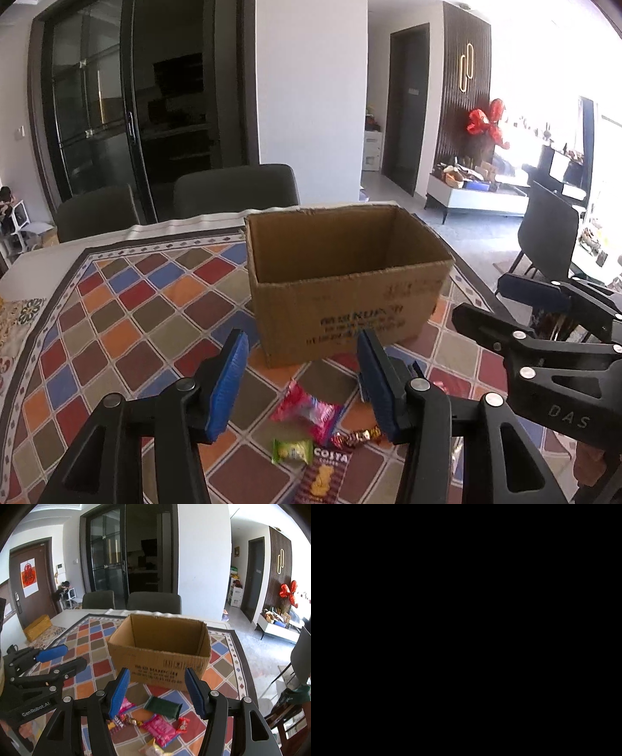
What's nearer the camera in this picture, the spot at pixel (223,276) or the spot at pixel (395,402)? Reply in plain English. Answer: The spot at pixel (395,402) is closer to the camera.
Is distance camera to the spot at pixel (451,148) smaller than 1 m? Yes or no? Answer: No
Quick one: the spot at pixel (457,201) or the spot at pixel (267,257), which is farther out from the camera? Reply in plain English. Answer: The spot at pixel (457,201), I'd say.
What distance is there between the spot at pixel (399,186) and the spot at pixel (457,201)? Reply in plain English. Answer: Around 1.089 m.
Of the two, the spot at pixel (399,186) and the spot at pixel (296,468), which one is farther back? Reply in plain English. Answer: The spot at pixel (399,186) is the farther one.
